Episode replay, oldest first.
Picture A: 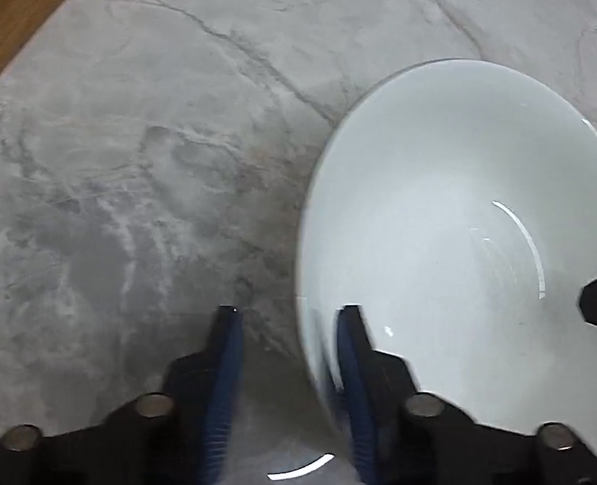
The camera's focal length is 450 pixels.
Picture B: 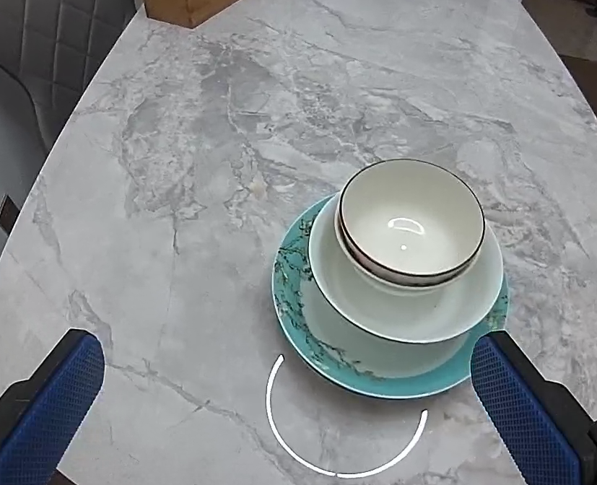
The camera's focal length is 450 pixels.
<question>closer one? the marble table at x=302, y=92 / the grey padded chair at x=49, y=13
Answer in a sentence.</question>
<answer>The marble table is closer to the camera.</answer>
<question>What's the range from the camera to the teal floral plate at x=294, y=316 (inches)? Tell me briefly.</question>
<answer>15.5 in or so.</answer>
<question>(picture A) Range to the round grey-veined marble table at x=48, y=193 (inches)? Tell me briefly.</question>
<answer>6.6 in.</answer>
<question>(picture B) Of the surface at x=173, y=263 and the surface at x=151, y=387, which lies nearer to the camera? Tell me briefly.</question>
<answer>The surface at x=151, y=387.</answer>
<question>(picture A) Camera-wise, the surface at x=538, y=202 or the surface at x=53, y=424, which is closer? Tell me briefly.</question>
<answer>Looks like the surface at x=53, y=424.</answer>
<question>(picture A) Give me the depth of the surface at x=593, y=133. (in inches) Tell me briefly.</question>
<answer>Roughly 6.3 in from the viewpoint.</answer>
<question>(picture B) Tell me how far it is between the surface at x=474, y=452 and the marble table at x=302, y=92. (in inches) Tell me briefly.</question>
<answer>About 19.5 in apart.</answer>
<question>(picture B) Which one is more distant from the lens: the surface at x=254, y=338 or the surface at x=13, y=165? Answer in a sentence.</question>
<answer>The surface at x=13, y=165, it's more distant.</answer>
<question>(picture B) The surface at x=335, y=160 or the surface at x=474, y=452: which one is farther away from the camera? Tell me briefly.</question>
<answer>Probably the surface at x=335, y=160.</answer>
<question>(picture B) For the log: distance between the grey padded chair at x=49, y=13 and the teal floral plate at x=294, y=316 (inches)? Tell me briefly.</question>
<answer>Around 35.1 in, point to point.</answer>
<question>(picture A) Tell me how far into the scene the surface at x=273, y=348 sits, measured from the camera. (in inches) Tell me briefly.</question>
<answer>Close to 7.0 in.</answer>
